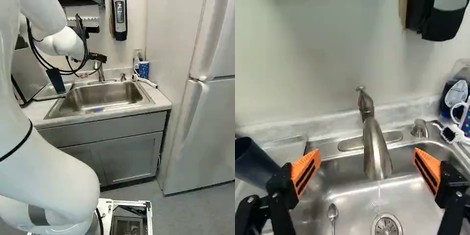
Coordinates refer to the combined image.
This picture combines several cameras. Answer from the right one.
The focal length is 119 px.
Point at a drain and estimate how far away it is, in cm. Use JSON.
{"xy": [387, 227], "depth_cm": 44.2}
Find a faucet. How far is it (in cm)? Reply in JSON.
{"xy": [376, 154], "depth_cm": 20.4}
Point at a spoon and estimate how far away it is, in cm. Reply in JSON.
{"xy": [334, 213], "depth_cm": 47.5}
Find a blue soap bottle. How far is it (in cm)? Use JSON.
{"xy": [449, 91], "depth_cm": 43.2}
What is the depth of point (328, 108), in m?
0.481
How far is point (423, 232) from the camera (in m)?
0.417
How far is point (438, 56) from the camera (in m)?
0.408
